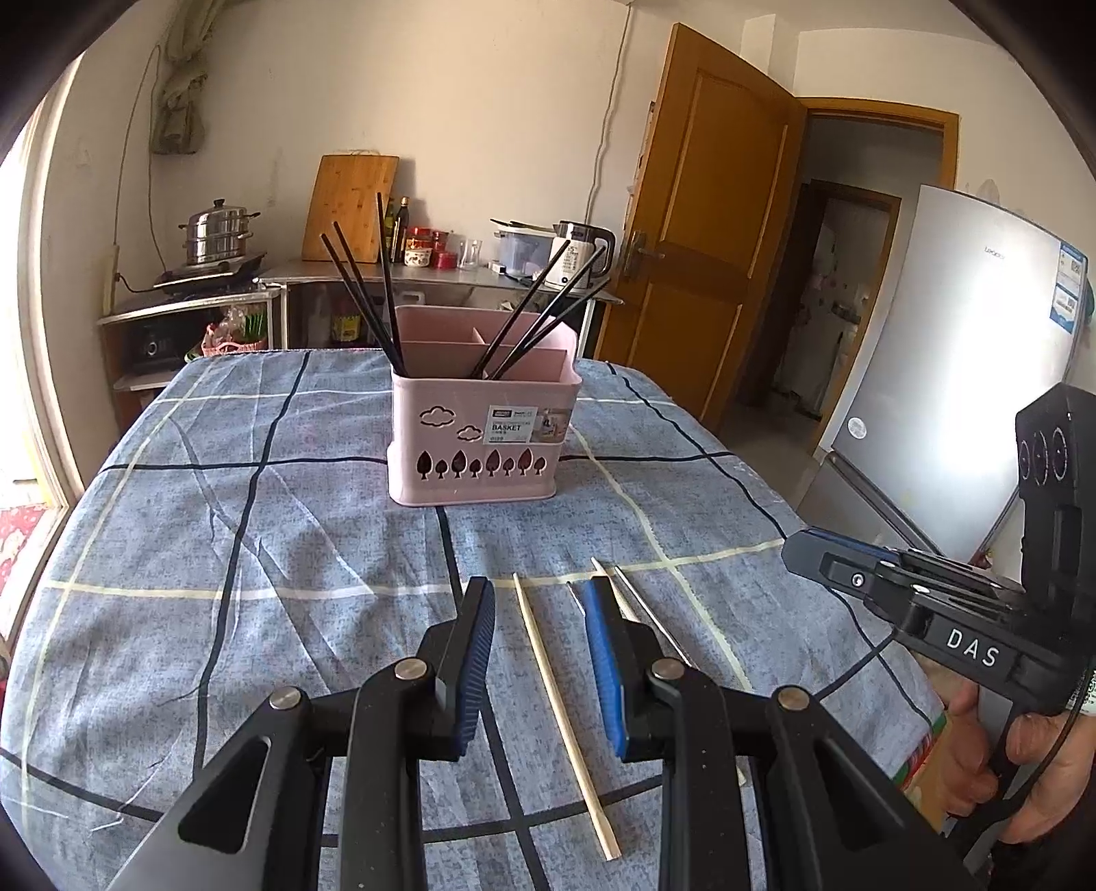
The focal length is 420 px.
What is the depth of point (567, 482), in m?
0.40
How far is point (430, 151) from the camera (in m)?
1.21
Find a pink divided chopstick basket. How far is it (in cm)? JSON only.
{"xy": [466, 441], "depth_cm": 31.9}
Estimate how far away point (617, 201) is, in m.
1.54
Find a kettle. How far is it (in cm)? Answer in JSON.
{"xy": [583, 236], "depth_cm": 119.7}
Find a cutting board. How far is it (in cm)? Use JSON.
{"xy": [348, 181], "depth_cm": 114.1}
